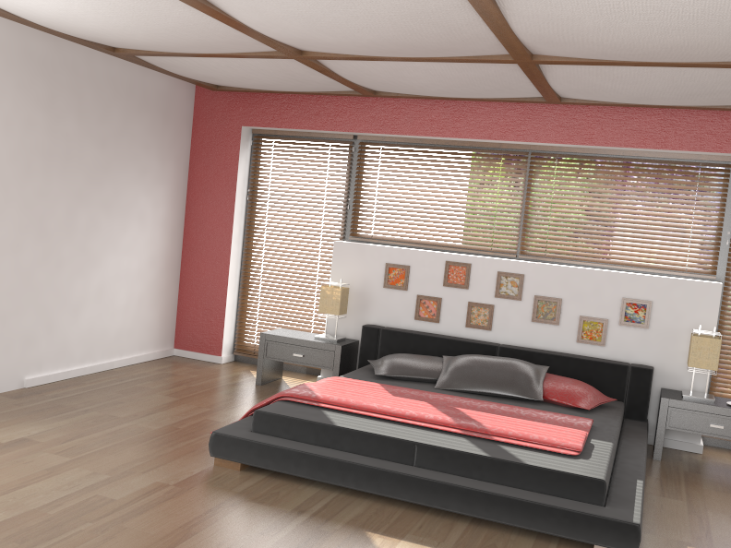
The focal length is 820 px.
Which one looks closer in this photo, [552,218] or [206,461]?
[206,461]

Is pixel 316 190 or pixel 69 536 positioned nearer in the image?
pixel 69 536

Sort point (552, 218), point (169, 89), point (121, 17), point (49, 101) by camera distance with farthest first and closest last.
point (169, 89) > point (552, 218) > point (49, 101) > point (121, 17)

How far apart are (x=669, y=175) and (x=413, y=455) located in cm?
325

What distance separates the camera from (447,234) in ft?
22.0

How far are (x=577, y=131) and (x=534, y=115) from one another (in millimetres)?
337

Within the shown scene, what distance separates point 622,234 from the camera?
246 inches

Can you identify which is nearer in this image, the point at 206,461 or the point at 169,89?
the point at 206,461

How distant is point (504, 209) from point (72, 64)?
135 inches

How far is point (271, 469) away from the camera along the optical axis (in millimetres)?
4254

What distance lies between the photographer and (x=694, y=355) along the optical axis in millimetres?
5572

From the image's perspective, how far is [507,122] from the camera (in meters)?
6.33

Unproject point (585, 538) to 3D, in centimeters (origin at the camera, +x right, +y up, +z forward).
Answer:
(99, -119, 373)

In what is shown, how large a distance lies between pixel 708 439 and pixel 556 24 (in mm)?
3745

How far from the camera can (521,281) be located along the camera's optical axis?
622 cm

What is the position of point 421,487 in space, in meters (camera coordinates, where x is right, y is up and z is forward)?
(0.27, -1.04, 3.98)

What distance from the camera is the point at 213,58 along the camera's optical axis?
5404 mm

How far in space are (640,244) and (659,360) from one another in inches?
34.7

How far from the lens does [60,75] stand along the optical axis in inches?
220

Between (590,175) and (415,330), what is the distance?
1.78 metres

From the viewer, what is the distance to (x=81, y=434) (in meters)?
4.66

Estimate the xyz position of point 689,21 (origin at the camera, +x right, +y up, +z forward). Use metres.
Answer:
(1.32, 1.03, 3.43)

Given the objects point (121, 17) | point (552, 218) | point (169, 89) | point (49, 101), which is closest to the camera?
point (121, 17)
